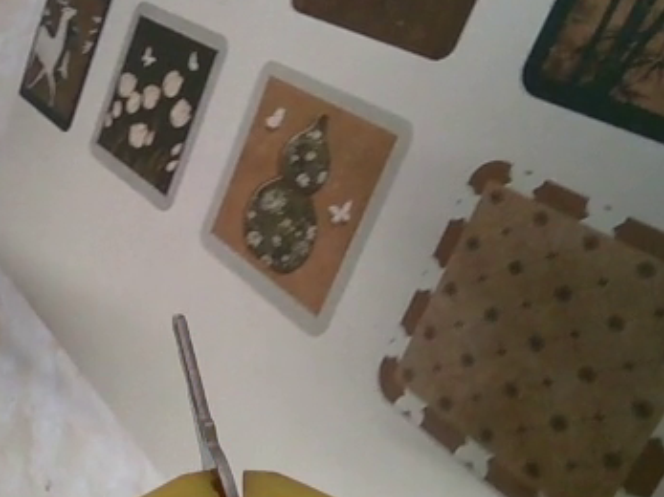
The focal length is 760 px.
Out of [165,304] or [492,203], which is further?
[165,304]

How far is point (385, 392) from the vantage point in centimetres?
11.7

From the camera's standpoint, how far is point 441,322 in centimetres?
11.2

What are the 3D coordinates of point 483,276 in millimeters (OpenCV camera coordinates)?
(20, 4, 108)

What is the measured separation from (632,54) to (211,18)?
0.09 meters

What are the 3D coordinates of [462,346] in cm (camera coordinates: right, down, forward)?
(1.8, 1.4, 10.9)

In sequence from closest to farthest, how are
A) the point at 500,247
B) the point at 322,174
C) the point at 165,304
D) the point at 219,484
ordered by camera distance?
the point at 219,484 → the point at 500,247 → the point at 322,174 → the point at 165,304

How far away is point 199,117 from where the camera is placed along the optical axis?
0.15 metres

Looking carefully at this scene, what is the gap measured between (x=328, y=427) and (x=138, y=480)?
0.19 m

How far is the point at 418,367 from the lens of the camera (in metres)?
0.11

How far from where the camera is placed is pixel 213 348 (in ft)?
0.47

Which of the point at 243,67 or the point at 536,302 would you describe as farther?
the point at 243,67

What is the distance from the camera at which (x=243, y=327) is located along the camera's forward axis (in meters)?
0.14

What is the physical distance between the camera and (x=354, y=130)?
12.5 centimetres

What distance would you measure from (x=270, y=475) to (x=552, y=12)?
7.1 centimetres

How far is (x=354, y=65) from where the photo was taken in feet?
0.42

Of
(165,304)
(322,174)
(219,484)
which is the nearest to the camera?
(219,484)

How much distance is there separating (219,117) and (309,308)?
0.149ft

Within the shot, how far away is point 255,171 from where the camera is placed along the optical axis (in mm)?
141

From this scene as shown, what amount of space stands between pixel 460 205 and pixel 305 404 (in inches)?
1.68

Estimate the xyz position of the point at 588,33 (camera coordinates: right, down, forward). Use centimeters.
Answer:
(3.3, -2.8, 10.1)

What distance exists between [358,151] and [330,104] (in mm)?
11
